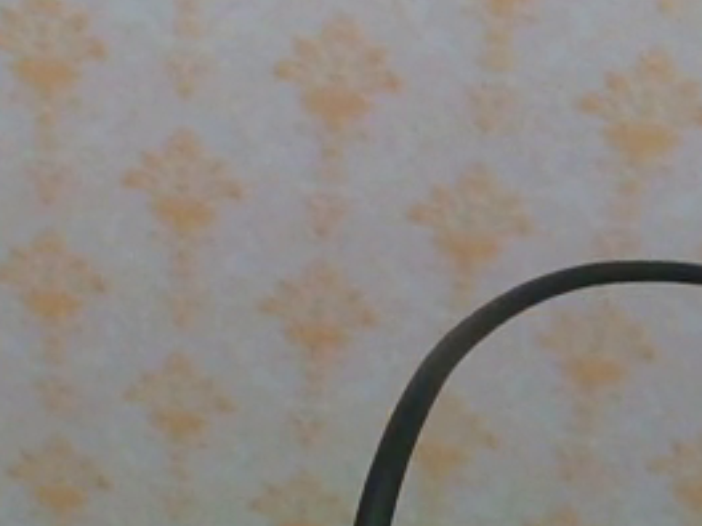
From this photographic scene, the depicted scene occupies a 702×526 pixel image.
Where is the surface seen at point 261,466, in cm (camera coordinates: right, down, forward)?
(-4.9, 11.3, 57.5)

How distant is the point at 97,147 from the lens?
52.2cm

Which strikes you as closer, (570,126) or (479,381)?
(570,126)

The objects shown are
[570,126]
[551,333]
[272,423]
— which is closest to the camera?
[570,126]

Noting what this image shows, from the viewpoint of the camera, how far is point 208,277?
1.771 feet

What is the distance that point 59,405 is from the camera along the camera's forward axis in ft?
1.888

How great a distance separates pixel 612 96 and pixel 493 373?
0.495ft

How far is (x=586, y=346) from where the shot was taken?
529mm

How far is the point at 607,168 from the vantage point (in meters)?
0.497

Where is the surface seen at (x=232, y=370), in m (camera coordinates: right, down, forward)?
(-0.063, 0.058, 0.556)

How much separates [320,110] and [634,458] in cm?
24.4

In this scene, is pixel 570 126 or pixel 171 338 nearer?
pixel 570 126

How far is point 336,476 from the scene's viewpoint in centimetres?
57.1

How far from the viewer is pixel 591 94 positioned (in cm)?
48.6

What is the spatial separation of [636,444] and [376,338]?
0.486 ft

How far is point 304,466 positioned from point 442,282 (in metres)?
0.133

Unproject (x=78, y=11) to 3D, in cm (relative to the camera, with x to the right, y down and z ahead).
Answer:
(-12.8, -11.7, 50.0)

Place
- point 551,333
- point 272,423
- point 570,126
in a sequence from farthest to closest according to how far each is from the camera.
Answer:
point 272,423
point 551,333
point 570,126

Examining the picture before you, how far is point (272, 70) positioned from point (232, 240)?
0.088m

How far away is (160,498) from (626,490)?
259 mm

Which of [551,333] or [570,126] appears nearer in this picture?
[570,126]

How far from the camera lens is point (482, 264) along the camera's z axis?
521mm

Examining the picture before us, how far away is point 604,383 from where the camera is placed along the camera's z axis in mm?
534
